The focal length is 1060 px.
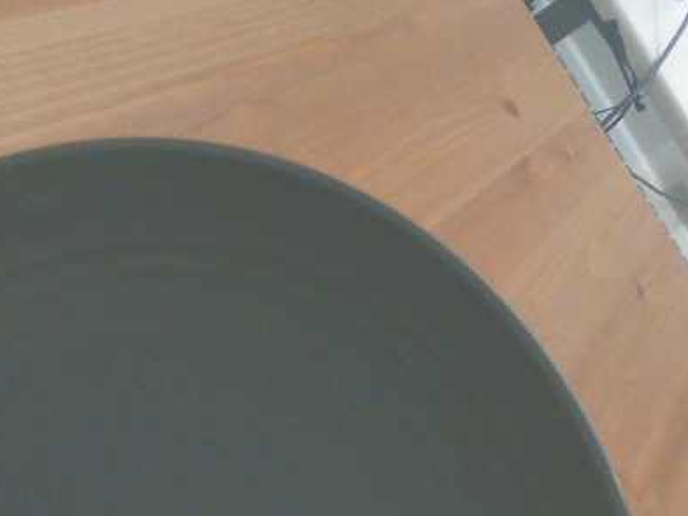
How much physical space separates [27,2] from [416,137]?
22.1 cm

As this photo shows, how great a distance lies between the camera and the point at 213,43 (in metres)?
0.452

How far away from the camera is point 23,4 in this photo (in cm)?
38.2

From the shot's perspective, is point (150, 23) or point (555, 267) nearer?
point (150, 23)

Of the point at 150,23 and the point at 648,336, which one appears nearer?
the point at 150,23

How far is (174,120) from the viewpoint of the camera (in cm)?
41.2

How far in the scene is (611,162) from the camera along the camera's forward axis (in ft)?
2.435

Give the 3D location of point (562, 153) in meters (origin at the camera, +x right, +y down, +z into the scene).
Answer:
(0.141, -0.068, 0.681)

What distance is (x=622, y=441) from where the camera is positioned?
562 mm

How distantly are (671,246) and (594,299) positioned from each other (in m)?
0.171

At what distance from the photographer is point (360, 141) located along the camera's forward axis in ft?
1.648

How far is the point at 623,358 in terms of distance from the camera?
61.0cm

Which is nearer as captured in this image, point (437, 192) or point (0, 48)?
point (0, 48)

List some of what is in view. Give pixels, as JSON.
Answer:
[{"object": "plate", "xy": [202, 443]}]

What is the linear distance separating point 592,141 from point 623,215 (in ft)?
0.190

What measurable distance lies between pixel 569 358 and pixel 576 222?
11.8cm

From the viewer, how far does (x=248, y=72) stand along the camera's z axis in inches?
18.16

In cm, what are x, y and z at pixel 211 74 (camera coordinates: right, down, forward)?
(-5.4, -7.5, 44.1)
